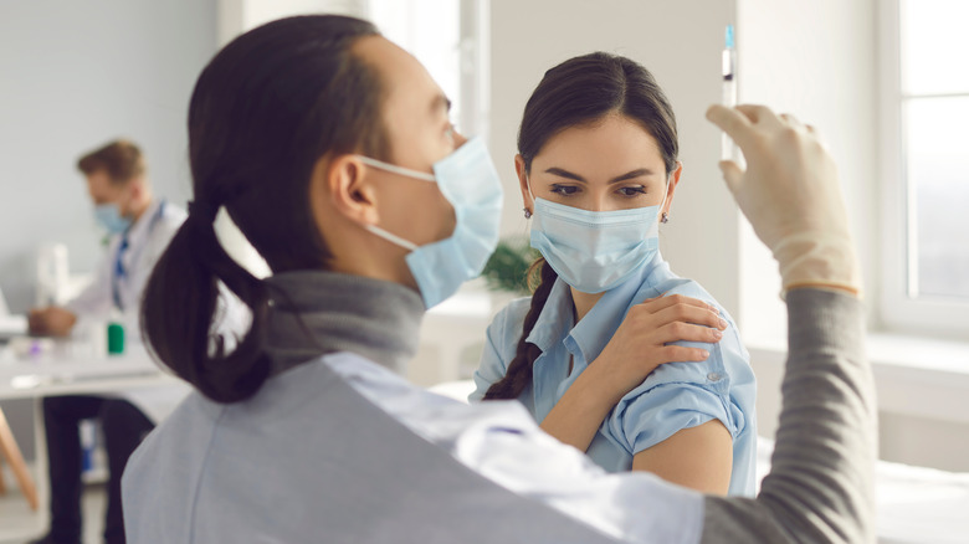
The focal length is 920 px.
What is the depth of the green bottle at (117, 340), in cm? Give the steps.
Endpoints: (115, 321), (115, 355)
True size ≈ 12.1 cm
Apparent size = 355 - 321 = 34 px
Depth = focal length · true size / apparent size = 920 · 12.1 / 34 = 327.4 cm
